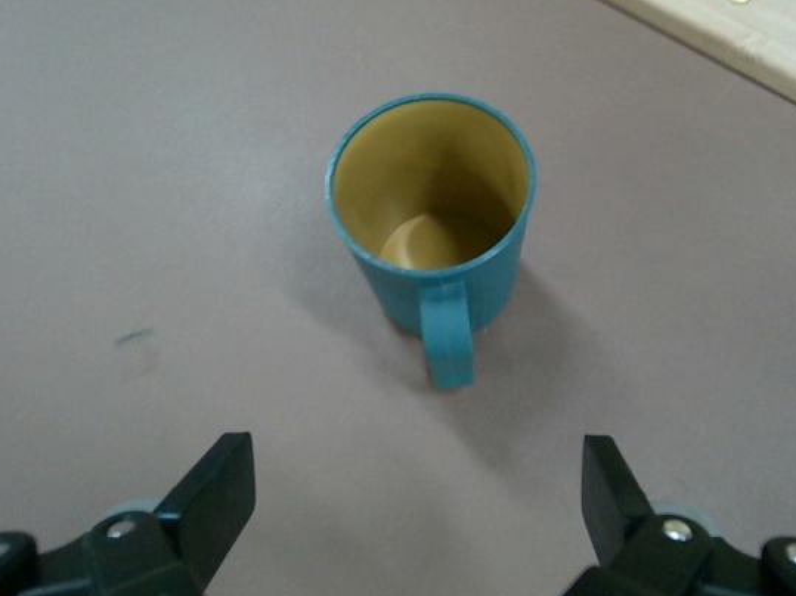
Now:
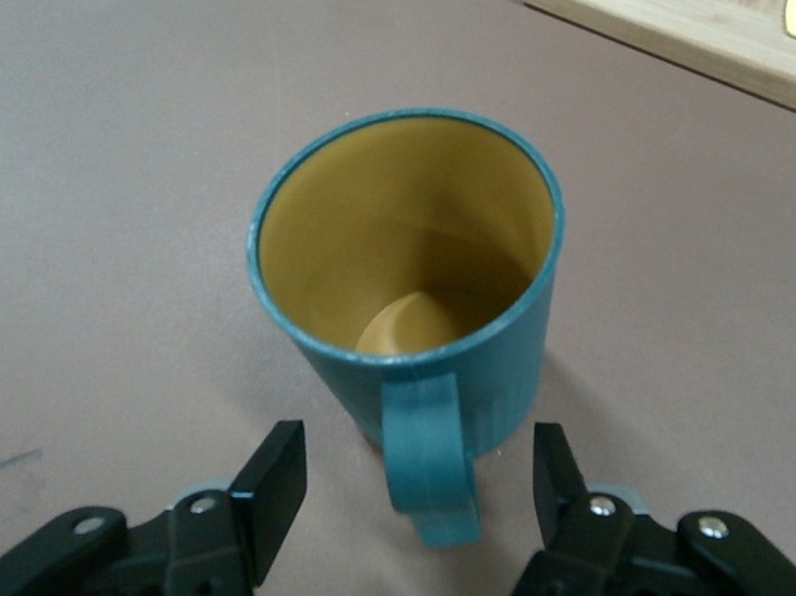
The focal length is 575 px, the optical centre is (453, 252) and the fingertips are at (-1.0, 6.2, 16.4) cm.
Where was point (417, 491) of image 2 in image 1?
[442, 355]
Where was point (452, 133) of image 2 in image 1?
[457, 111]
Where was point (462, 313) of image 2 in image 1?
[458, 231]
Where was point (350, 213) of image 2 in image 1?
[383, 163]
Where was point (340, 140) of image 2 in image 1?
[380, 116]
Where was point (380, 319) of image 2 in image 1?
[398, 232]
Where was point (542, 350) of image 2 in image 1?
[518, 261]
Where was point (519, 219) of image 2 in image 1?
[503, 171]
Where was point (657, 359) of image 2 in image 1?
[599, 266]
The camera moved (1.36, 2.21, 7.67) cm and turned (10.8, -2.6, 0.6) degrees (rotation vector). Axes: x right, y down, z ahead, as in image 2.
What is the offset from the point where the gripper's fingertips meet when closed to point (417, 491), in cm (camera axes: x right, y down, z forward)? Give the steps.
Same point in image 1: (442, 355)
Lens distortion: small
Corrected for the turn = (442, 355) rotated by (-10.8, 2.6, -0.6) degrees = (470, 472)
Disparity in x = 470 - 417 = 53 px
Pixels from centre = 470 - 453 = 17 px
Depth = (focal length × move right - pixels from centre × move ahead) / disparity = (575 × 1.36 - 17 × 7.67) / 53 = (782 - 130.39) / 53 = 651.61 / 53 = 12.3 cm
Right of the camera = (x - centre x) × depth / focal length = (417 - 453) × 12.3 / 575 = -0.8 cm
Down from the camera = (y - centre y) × depth / focal length = (491 - 252) × 12.3 / 575 = 5.1 cm
Offset = (right, down, depth) - fingertips = (-0.8, 5.1, 12.3) - (-1.0, 6.2, 16.4) = (0.2, -1.1, -4.1) cm
Between the fingers? maybe
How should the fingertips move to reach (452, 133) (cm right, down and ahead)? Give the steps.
Same point in image 1: (457, 111)
Lens distortion: small
Corrected for the turn = (457, 111) rotated by (-10.8, 2.6, -0.6) degrees = (482, 222)
Disparity in y = 222 - 133 = 89 px
Pixels from centre = 222 - 252 = -30 px
Depth = (focal length × move down - pixels from centre × move ahead) / disparity = (575 × 2.21 - (-30) × 7.67) / 89 = (1270.75 - (-230.1)) / 89 = 1500.85 / 89 = 16.9 cm
Right of the camera = (x - centre x) × depth / focal length = (452 - 453) × 16.9 / 575 = 0.0 cm
Down from the camera = (y - centre y) × depth / focal length = (133 - 252) × 16.9 / 575 = -3.5 cm
Offset = (right, down, depth) - fingertips = (0.0, -3.5, 16.9) - (-1.0, 6.2, 16.4) = (1.0, -9.7, 0.5) cm
Between the fingers? no
